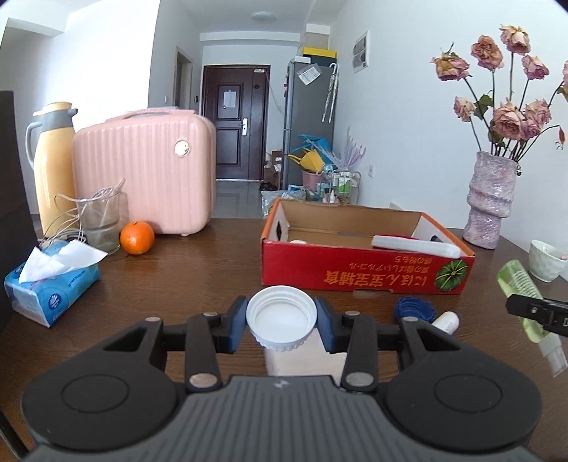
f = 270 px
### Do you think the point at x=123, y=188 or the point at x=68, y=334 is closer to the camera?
point at x=68, y=334

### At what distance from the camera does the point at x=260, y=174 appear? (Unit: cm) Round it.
473

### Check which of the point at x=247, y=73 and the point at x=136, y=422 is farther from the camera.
point at x=247, y=73

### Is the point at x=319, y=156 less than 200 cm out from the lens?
no

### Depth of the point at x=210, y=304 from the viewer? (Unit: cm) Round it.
32

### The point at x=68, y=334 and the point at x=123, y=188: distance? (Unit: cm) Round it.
30

